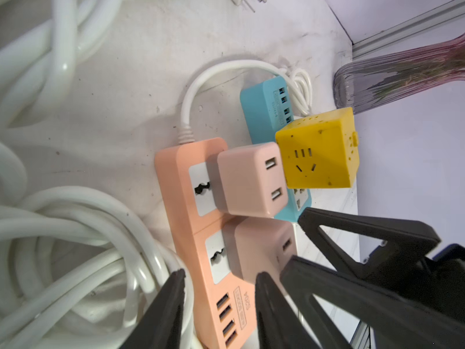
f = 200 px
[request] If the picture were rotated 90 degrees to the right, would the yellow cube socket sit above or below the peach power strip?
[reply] Below.
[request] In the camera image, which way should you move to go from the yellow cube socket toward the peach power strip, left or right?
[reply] Left.
